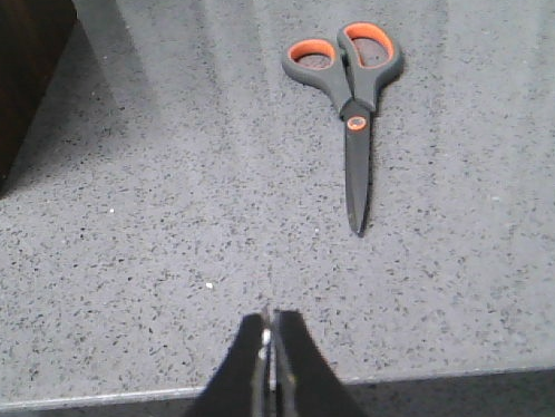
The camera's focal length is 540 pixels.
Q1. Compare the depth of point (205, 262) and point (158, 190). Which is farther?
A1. point (158, 190)

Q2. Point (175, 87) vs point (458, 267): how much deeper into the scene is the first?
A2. 15.1 centimeters

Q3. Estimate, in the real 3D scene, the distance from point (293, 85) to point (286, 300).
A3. 18.1 centimeters

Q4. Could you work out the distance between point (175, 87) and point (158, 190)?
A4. 11.2 centimeters

